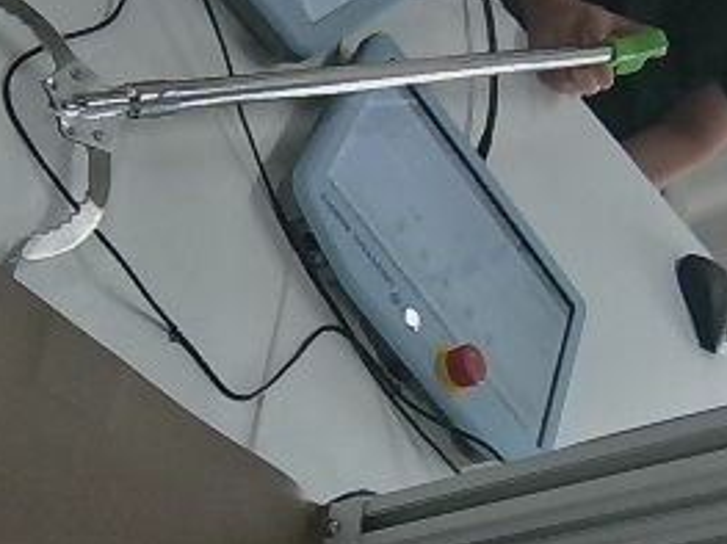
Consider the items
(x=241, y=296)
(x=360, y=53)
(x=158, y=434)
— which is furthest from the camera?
(x=360, y=53)

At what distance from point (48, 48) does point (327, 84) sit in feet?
0.70

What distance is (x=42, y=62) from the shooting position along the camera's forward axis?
27.51 inches

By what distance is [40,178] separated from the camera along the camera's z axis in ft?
2.20

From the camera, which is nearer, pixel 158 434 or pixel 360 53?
pixel 158 434

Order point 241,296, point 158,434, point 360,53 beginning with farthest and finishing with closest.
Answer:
point 360,53 > point 241,296 > point 158,434

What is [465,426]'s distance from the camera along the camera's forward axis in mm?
883

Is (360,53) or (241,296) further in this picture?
(360,53)

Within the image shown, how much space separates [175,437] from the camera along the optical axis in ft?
1.78

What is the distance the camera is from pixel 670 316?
1.29 metres

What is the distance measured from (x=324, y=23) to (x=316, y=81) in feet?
0.26

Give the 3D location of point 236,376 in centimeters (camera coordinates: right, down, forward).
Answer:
(-7.5, 6.2, 74.8)

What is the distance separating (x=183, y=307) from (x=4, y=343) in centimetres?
24.7

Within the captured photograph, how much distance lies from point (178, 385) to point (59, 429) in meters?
0.21

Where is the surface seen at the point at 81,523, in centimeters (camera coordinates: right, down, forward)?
(-10.9, 9.7, 48.9)

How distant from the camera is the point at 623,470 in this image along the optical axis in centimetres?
51.1

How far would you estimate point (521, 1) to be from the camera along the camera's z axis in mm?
1277

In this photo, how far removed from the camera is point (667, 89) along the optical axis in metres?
1.52

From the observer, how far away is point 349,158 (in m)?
0.86

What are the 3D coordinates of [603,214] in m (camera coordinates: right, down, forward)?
(0.228, -0.055, 1.237)

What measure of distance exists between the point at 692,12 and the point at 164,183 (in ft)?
2.90

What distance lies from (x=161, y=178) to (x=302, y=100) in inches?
6.67
